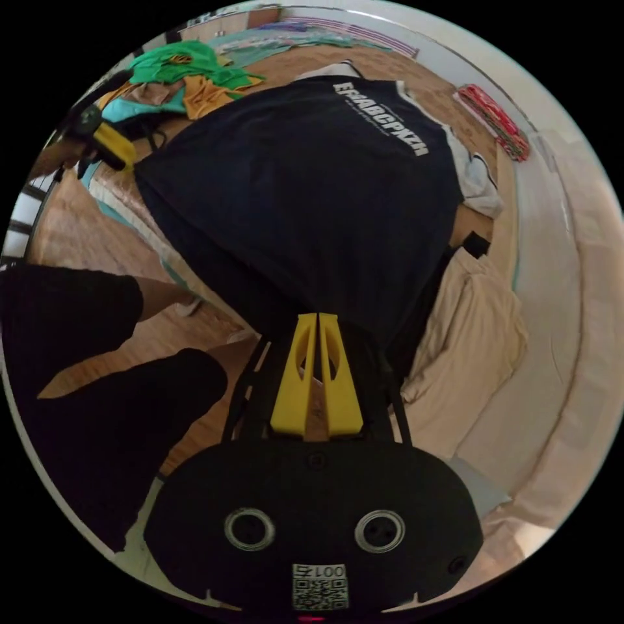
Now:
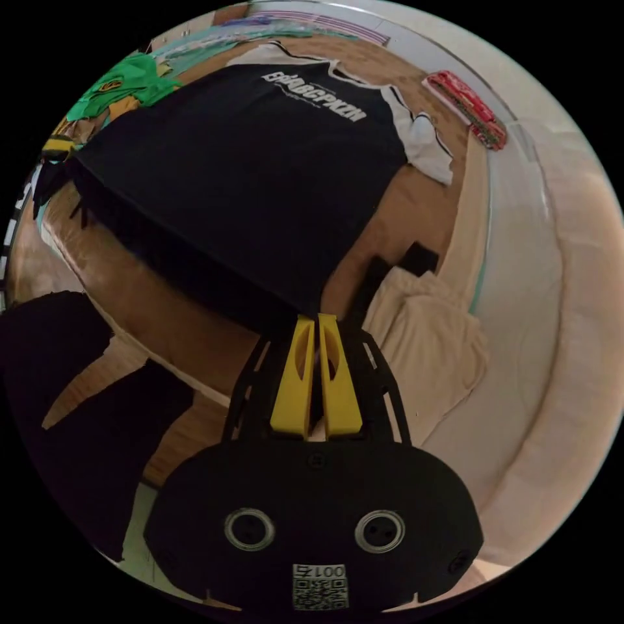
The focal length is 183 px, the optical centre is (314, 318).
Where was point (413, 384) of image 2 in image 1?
[476, 352]
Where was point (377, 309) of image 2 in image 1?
[449, 280]
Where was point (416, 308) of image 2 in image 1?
[478, 283]
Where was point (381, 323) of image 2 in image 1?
[452, 292]
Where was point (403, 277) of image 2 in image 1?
[466, 257]
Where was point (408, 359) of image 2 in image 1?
[473, 326]
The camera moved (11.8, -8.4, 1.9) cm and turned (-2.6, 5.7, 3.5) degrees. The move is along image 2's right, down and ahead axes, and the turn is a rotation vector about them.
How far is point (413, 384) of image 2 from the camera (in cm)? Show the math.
Match in image 1: (476, 352)
Lens distortion: too large to triangulate
Depth ≈ 28.9 cm
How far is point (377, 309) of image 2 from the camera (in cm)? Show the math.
Match in image 1: (449, 280)
Lens distortion: too large to triangulate
Depth ≈ 28.9 cm
